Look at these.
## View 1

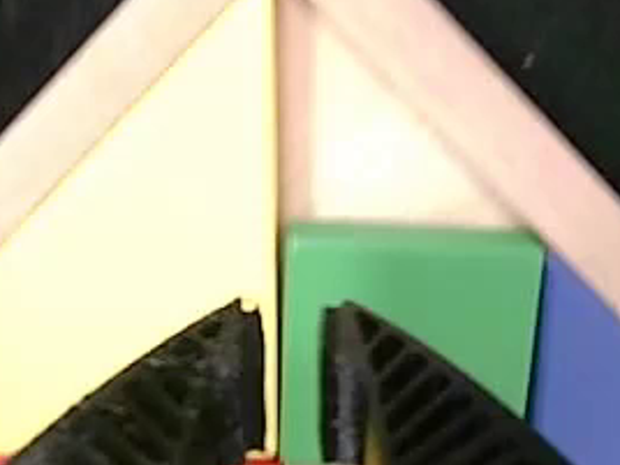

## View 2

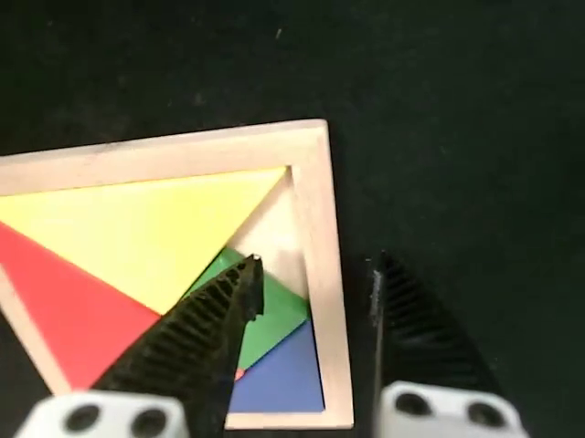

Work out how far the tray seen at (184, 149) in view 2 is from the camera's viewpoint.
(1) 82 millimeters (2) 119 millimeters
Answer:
(2)
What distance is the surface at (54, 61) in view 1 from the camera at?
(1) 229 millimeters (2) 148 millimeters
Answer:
(2)
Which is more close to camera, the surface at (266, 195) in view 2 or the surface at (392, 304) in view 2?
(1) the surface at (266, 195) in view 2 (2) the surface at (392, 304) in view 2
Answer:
(2)
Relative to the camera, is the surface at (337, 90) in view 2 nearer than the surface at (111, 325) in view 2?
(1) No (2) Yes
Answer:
(2)
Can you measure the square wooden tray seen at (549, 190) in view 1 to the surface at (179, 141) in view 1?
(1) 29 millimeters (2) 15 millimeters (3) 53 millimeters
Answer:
(3)
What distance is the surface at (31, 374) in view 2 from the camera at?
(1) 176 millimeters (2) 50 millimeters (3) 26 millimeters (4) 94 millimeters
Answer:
(1)
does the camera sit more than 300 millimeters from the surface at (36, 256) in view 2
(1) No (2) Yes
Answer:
(1)
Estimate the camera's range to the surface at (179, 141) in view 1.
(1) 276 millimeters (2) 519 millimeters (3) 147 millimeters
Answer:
(3)
